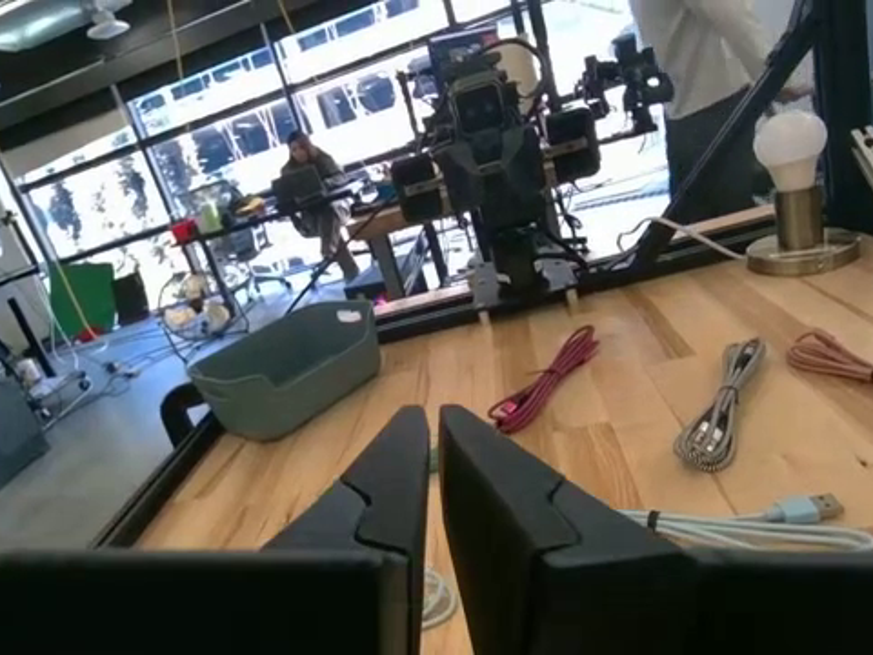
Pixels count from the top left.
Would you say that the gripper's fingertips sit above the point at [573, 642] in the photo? Yes.
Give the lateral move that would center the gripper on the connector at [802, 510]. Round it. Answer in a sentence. The TCP must translate sideways to align with the connector at [802, 510], by 21 centimetres right.
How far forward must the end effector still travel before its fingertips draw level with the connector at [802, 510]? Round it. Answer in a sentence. For the fingertips to be even with the connector at [802, 510], the arm must advance 16 centimetres.
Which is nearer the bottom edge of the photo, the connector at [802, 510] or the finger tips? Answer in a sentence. The connector at [802, 510] is closer to the bottom edge than the finger tips.
